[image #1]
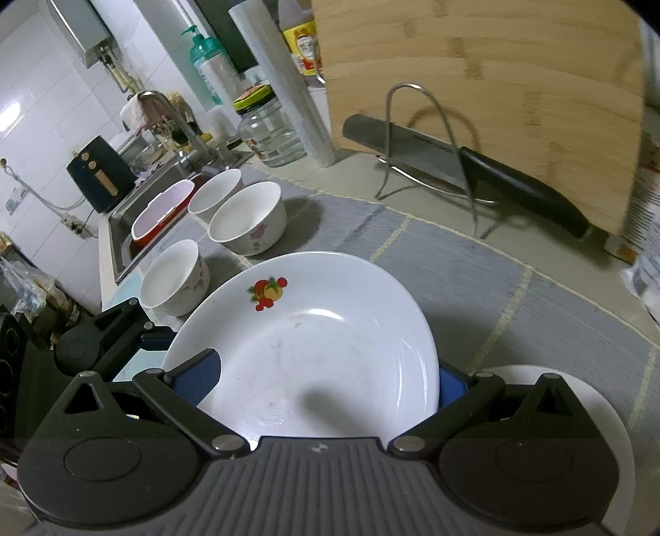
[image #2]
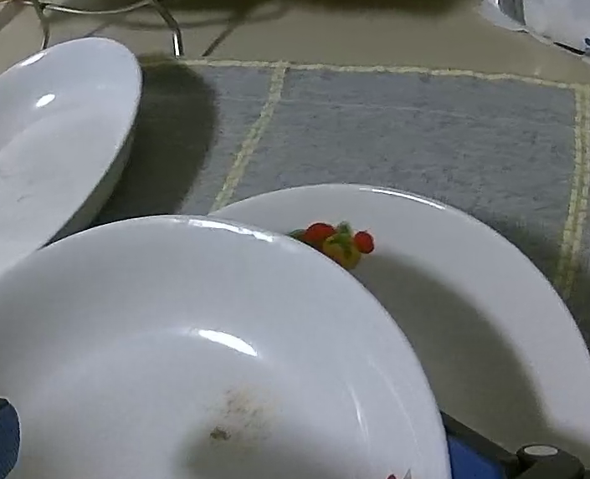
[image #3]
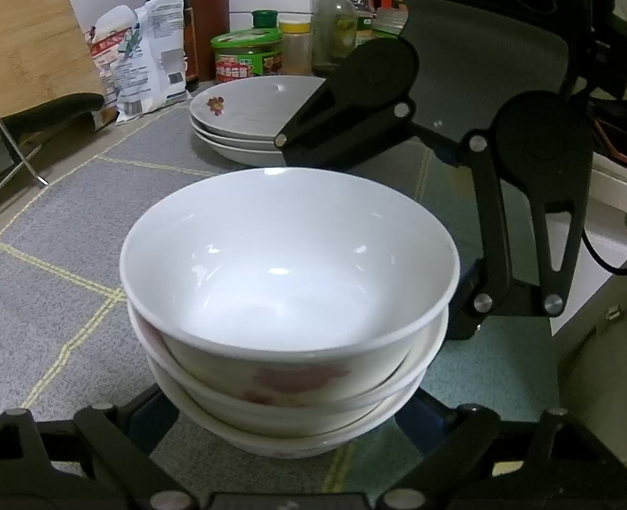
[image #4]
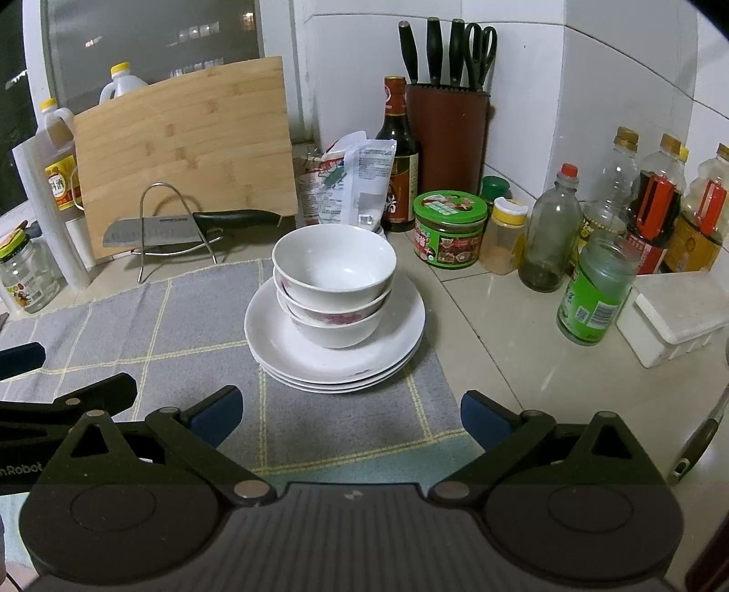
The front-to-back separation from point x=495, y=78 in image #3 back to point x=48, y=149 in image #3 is 25 centimetres.
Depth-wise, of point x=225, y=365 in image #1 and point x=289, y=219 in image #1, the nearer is point x=225, y=365 in image #1.
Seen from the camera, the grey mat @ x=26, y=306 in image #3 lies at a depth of 20 centimetres.
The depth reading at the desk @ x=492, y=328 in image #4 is 37 centimetres.
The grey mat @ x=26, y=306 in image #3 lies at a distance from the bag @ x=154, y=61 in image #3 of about 36 centimetres.
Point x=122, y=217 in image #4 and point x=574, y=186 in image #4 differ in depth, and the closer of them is point x=574, y=186 in image #4.
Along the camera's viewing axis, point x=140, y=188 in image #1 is 102 centimetres out.
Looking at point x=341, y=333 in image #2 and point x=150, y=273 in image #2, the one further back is point x=150, y=273 in image #2.
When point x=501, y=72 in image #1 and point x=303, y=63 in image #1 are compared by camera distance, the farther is point x=303, y=63 in image #1.
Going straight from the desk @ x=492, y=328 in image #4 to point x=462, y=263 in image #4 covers 11 centimetres.
